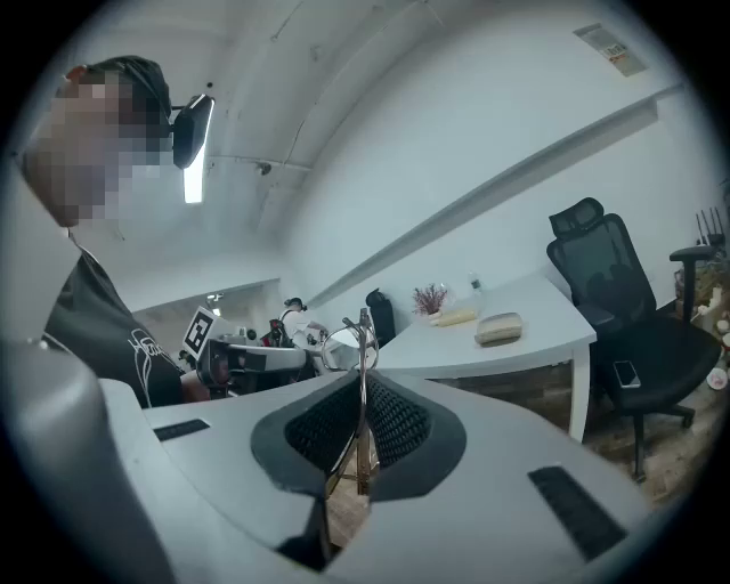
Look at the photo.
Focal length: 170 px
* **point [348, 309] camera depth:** 7.8 ft
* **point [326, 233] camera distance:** 6.9 ft
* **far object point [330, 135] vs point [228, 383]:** point [330, 135]
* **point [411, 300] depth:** 5.6 ft
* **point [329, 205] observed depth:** 6.5 ft
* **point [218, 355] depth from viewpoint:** 0.6 ft
